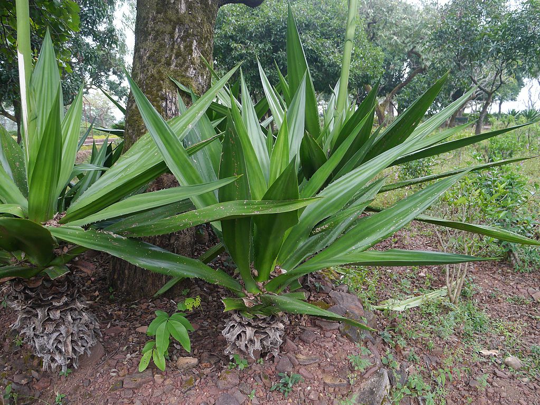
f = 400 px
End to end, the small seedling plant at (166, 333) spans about 0.41 meters.
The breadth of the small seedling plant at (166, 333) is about 0.21 meters.
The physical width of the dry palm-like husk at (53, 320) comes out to 0.41 meters.
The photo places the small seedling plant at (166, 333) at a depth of 1.72 meters.
